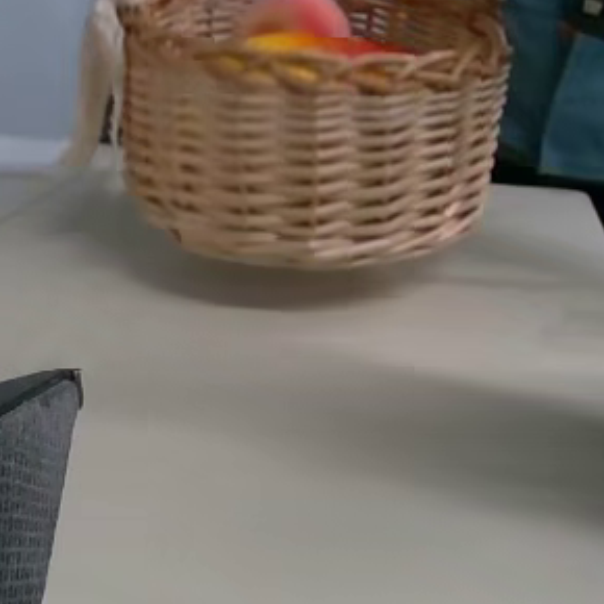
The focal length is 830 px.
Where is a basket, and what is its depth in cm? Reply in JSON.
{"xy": [313, 151], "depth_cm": 35.1}
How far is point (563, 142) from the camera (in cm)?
70.5
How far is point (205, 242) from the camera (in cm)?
38.1
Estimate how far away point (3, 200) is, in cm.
56.1
